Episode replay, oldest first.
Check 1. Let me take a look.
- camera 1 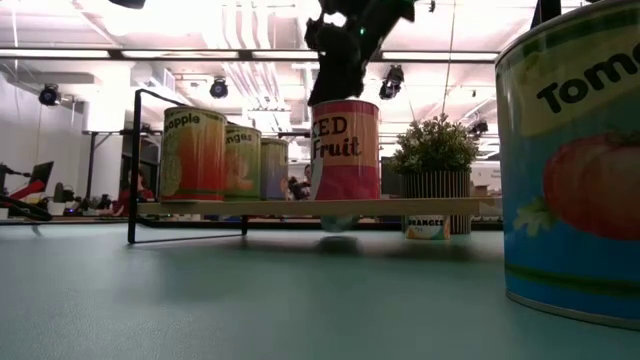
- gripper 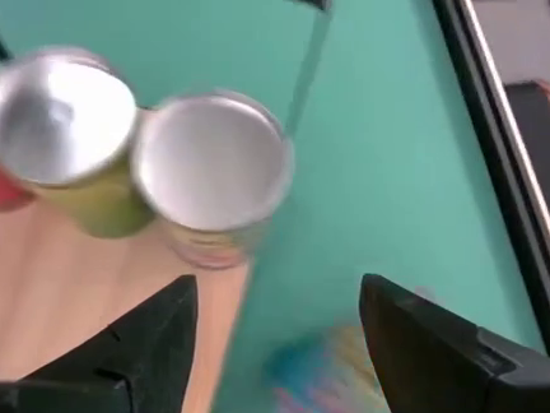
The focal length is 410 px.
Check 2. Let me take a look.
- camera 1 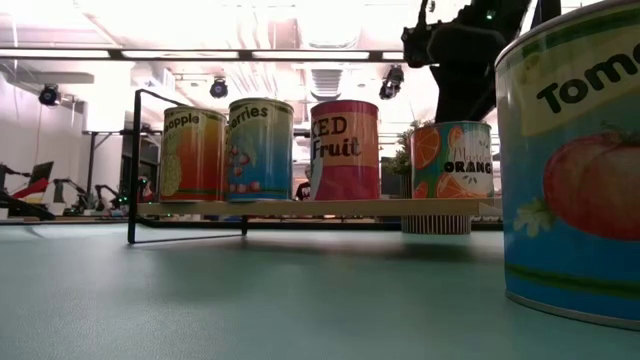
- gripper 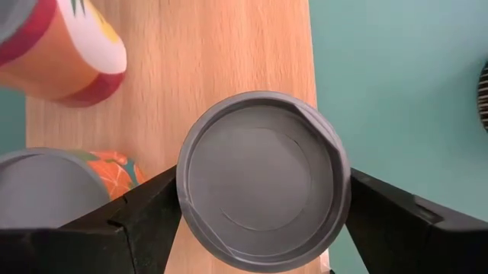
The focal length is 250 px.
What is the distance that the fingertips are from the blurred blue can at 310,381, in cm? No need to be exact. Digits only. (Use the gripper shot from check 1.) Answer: 21
